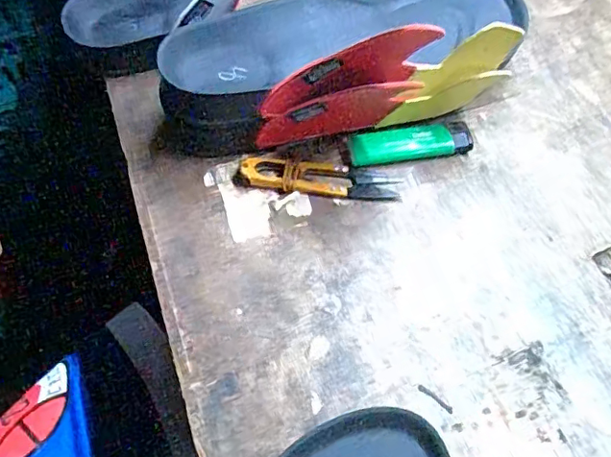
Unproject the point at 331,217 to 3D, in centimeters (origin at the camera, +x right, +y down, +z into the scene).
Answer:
(1.6, -0.7, 33.3)

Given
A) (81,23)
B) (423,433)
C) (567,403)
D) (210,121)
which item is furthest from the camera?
(81,23)

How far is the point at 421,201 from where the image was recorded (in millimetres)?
339

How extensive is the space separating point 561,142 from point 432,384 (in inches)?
7.56

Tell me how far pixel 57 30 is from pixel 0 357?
1.389 feet

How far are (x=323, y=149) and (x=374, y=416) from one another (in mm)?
181

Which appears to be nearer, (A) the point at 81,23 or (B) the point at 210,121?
(B) the point at 210,121

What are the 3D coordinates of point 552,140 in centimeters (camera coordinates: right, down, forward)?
(16.6, -5.9, 36.0)

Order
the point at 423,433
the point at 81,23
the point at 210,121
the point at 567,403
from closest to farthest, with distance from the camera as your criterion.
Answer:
the point at 423,433 < the point at 567,403 < the point at 210,121 < the point at 81,23

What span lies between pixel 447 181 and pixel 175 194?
175mm

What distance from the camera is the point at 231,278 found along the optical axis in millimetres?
311

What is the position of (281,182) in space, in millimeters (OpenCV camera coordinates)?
(-15, -29, 338)

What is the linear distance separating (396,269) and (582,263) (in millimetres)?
109

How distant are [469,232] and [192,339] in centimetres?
17.5

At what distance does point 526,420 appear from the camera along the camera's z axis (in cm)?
26.9

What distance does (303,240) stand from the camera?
324mm

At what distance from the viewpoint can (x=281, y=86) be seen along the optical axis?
0.999ft

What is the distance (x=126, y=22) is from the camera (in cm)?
40.6

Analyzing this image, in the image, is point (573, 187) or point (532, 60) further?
point (532, 60)

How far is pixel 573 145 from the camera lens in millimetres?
357

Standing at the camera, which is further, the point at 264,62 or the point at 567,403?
the point at 264,62

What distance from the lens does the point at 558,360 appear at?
0.28 metres

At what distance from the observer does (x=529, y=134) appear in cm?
36.3
